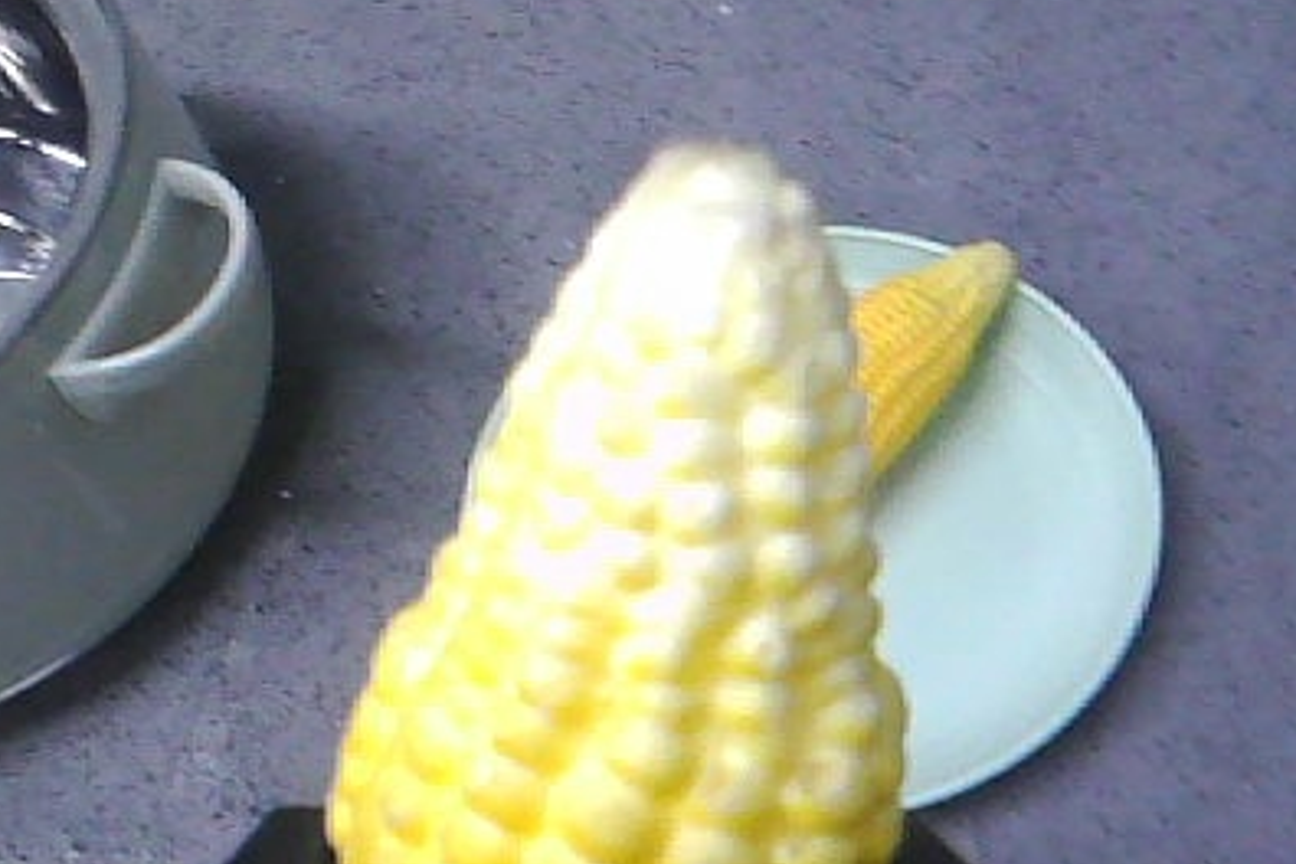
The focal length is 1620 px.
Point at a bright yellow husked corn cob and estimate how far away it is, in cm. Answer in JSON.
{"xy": [620, 780], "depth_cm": 9.5}
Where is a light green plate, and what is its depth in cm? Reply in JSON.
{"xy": [1019, 512], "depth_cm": 46.2}
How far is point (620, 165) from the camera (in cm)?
57.5
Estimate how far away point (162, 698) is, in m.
0.500
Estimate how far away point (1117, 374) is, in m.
0.480
